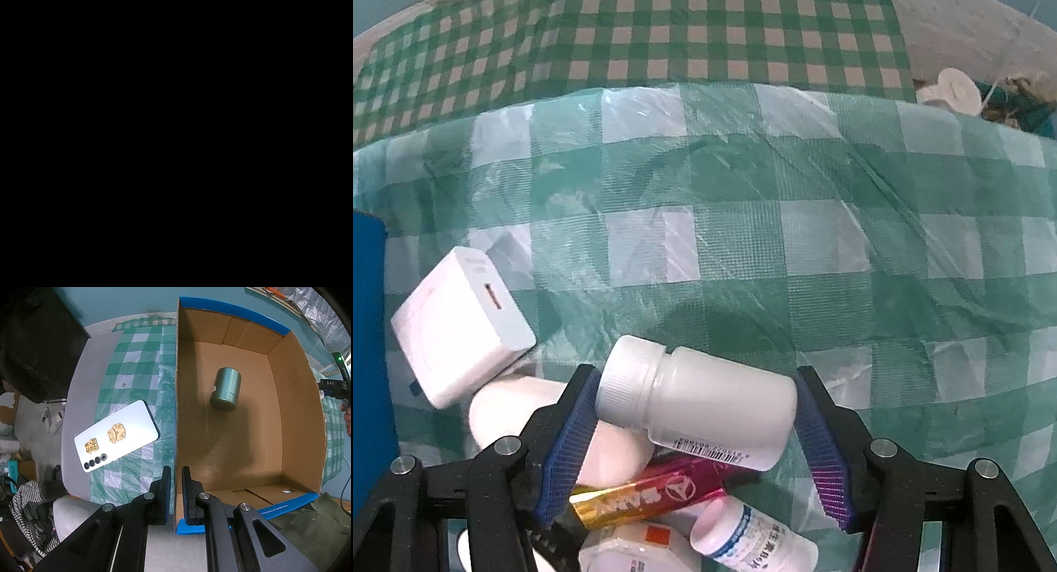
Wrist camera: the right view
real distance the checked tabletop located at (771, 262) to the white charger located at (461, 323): 0.122 m
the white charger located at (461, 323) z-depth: 0.119 m
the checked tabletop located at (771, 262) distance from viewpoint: 0.145 m
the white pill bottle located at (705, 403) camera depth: 0.103 m
